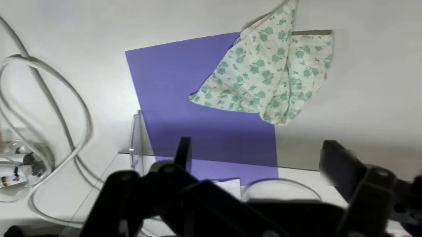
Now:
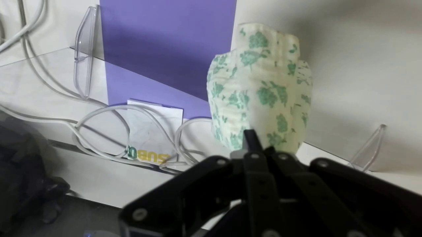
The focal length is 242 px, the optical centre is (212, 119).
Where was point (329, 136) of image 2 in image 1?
[388, 165]
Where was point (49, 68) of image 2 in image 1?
[102, 175]
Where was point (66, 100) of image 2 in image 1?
hidden
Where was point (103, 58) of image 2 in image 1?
[152, 154]
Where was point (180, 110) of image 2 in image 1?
[237, 180]
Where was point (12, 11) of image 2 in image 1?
[58, 135]
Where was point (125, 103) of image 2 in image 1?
hidden
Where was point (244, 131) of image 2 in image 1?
moved
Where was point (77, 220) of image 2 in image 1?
out of view
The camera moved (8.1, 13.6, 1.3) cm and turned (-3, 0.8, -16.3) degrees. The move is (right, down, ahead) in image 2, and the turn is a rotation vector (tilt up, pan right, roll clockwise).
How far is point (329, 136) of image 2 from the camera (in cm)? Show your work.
Match in image 1: (388, 165)
Lens distortion: small
Without the rotation = (388, 165) rotated by (3, -0.8, 16.3) degrees = (363, 198)
Parallax in y = 198 − 136 = 62 px
Pixels from centre = 198 − 119 = 79 px
Depth = (focal length × move down − pixels from centre × move ahead) ÷ parallax = (242 × 13.6 − 79 × 1.3) ÷ 62 = (3291.2 − 102.7) ÷ 62 = 3188.5 ÷ 62 = 51.4 cm
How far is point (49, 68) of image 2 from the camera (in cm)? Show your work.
Match in image 1: (102, 175)
Lens distortion: small
Without the rotation = (102, 175) rotated by (3, -0.8, 16.3) degrees = (89, 129)
Parallax in y = 129 − 68 = 61 px
Pixels from centre = 129 − 119 = 10 px
Depth = (focal length × move down − pixels from centre × move ahead) ÷ parallax = (242 × 13.6 − 10 × 1.3) ÷ 61 = (3291.2 − 13) ÷ 61 = 3278.2 ÷ 61 = 53.7 cm
